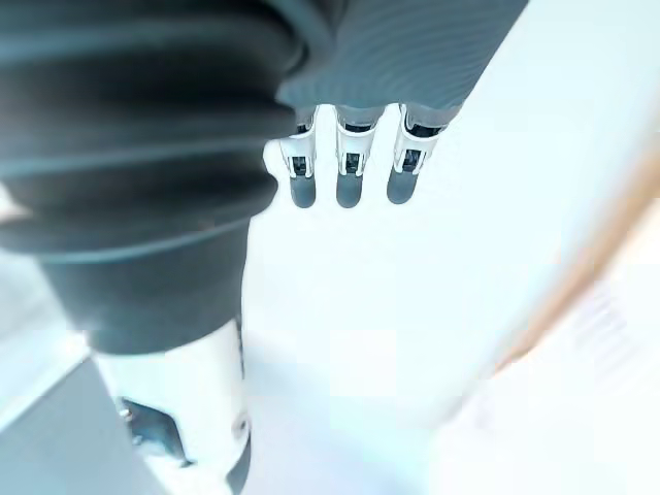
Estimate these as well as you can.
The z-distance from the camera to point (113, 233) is five centimetres.
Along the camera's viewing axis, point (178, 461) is nine centimetres out.
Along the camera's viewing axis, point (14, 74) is four centimetres out.
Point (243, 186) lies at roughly six centimetres from the camera.
